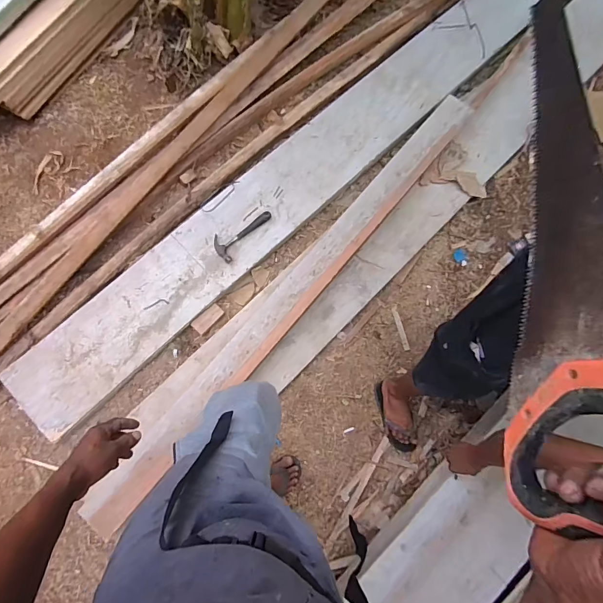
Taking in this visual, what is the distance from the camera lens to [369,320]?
137.5 centimetres

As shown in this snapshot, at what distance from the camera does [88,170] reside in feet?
4.372

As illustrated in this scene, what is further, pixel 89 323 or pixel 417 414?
pixel 417 414

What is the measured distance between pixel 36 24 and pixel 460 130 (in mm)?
1668

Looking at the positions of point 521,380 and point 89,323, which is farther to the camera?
point 89,323

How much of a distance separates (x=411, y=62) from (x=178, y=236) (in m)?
1.241

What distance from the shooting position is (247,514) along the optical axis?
500 millimetres

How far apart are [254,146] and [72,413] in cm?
114.8

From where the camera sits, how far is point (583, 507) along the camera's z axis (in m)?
0.298

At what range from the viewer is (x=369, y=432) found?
1.295 meters

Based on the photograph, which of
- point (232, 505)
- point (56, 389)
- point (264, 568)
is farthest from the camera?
point (56, 389)

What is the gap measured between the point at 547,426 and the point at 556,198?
0.648 ft

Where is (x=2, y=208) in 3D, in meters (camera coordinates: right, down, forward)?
(-1.103, -0.343, 1.284)

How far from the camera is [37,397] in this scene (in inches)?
44.43

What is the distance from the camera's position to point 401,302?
4.647 feet

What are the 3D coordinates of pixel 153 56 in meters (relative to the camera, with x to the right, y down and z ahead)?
(-0.575, -0.946, 1.386)

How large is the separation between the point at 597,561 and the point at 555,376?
0.126m

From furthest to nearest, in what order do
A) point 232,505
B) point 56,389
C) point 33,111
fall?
point 33,111, point 56,389, point 232,505

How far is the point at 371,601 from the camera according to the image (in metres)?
1.042

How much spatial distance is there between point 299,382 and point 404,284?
538mm

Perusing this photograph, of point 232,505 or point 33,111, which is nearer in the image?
point 232,505

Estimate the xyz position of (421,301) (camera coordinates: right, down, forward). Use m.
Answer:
(0.438, -0.004, 1.426)

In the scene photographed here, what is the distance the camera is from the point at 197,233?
1322 millimetres
